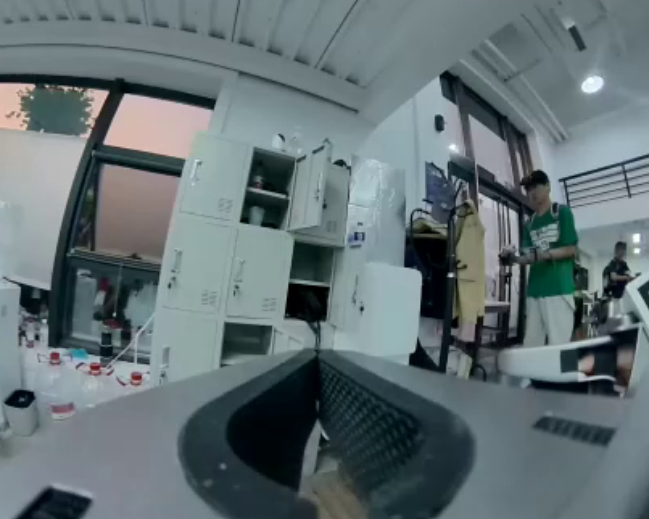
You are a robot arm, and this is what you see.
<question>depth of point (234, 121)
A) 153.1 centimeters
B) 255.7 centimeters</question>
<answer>A</answer>
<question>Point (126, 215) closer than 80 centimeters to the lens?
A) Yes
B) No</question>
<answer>B</answer>
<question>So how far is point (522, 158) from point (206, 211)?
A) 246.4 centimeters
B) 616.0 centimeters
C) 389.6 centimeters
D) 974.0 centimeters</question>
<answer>B</answer>
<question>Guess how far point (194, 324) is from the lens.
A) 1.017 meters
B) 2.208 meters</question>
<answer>A</answer>
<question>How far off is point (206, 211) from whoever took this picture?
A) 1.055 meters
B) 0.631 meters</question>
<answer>A</answer>
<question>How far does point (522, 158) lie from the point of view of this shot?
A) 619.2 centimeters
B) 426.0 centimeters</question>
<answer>B</answer>
